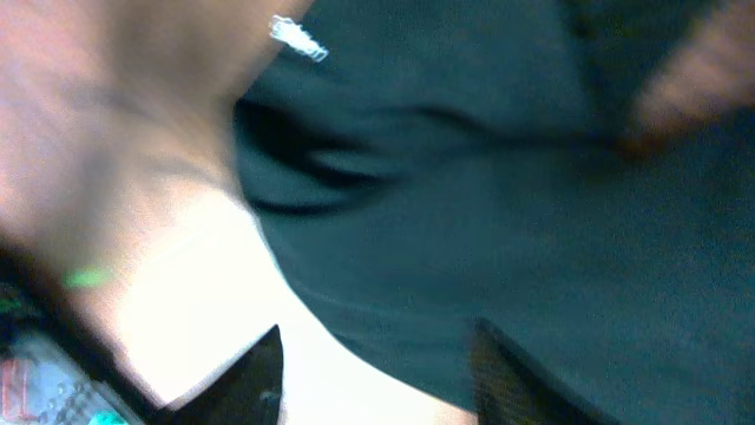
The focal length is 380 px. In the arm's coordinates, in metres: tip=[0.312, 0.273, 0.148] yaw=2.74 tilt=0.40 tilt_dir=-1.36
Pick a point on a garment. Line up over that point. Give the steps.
Garment: pixel (452, 204)
Spot straight below the gripper: (433, 241)
Gap right in the image ≈ 0.012 m
Gap up in the image ≈ 0.025 m
Image right, in the arm's axes = (cos(yaw), sin(yaw)) = (cos(2.74), sin(2.74)) = (-0.920, 0.391)
Image up, in the arm's axes = (-sin(yaw), cos(yaw)) = (-0.391, -0.920)
Move = gap right × image right + gap up × image up = 0.012 × (-0.920, 0.391) + 0.025 × (-0.391, -0.920) = (-0.021, -0.018) m
Target = tip + move = (0.312, 0.273) + (-0.021, -0.018) = (0.291, 0.255) m
Length of the move = √((-0.021)² + (-0.018)²) = 0.028 m
Already lined up (within 0.02 m)? 0.028 ≥ 0.02, so no
